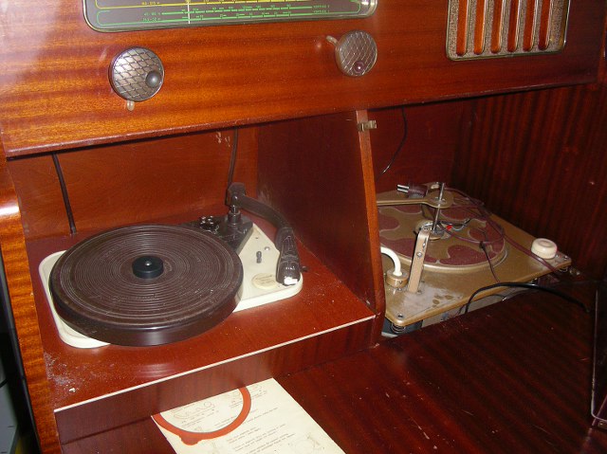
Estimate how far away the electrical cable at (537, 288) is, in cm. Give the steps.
Edge pixels: (464, 306), (585, 305)
Real span ≈ 18.5 cm
Span in pixels = sqrt((585 - 464)^2 + (306 - 305)^2) = 121 px
Focal length ≈ 650 px
Depth = focal length * real span / span in pixels = 650 * 18.5 / 121 = 99.4 cm
